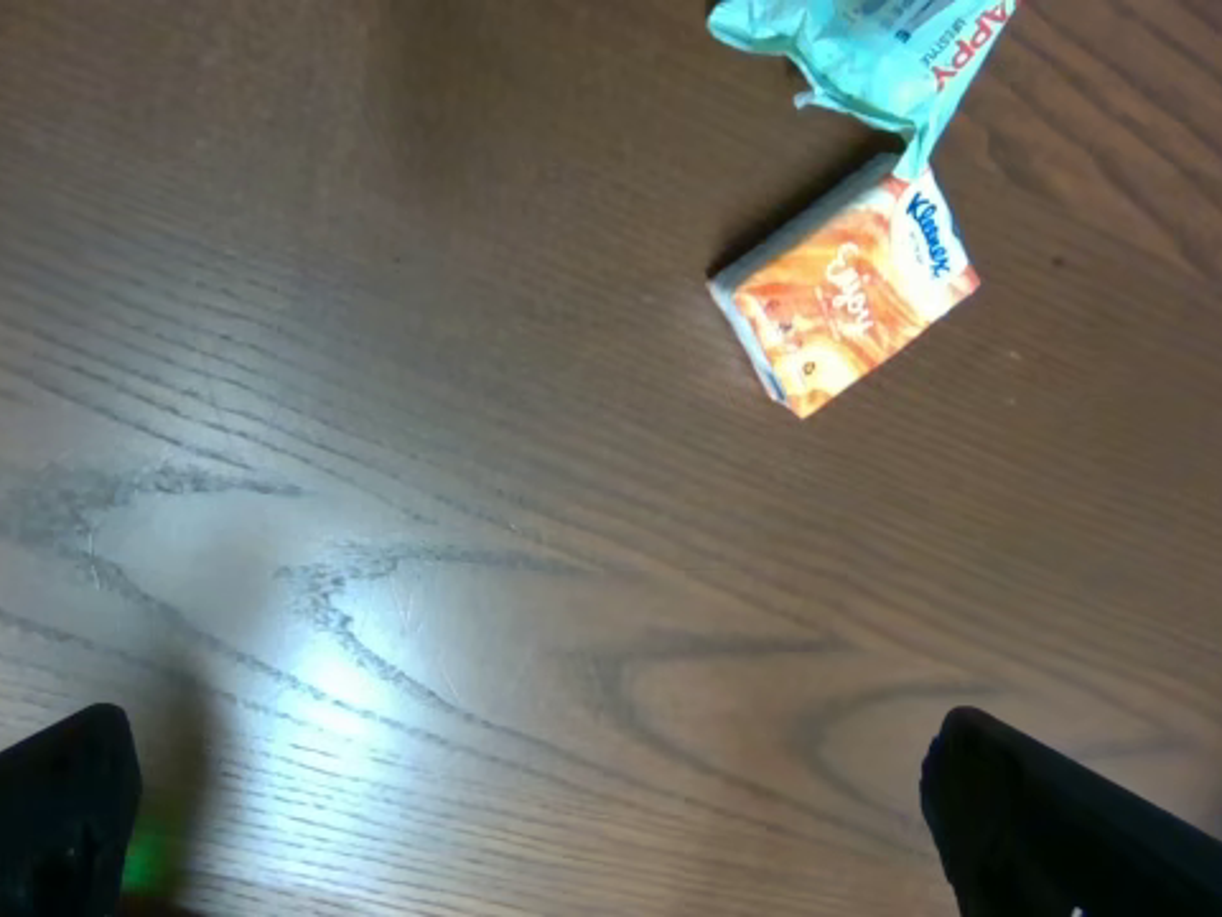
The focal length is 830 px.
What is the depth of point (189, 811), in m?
0.310
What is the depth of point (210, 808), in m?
0.311
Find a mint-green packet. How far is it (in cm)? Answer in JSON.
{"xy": [887, 54], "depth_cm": 23.0}
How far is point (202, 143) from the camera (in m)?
0.243
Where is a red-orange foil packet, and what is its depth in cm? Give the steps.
Position in the image: (859, 271)
Edges: (748, 356), (948, 210)
Apparent span = √((948 − 748)² + (356 − 210)²) = 248 px
Physical span ≈ 7.5 cm
Depth = focal length × physical span / apparent span = 830 × 7.5 / 248 = 25.1 cm
